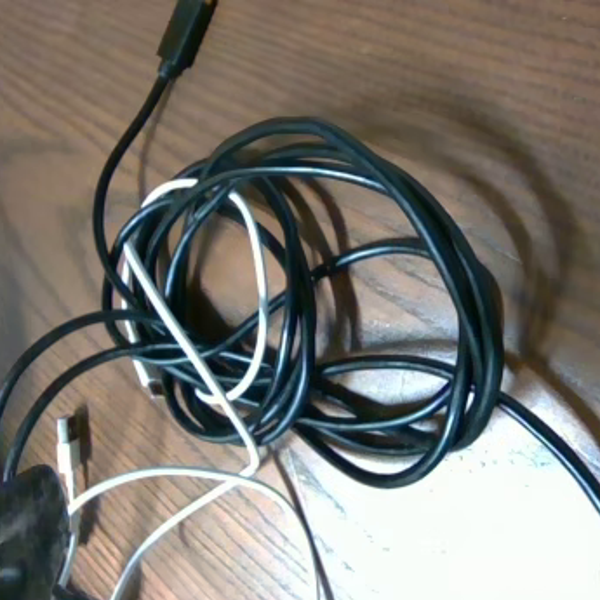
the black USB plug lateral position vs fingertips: Left by 0.056 m.
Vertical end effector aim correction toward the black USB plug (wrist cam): Up.
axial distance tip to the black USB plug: 0.173 m.
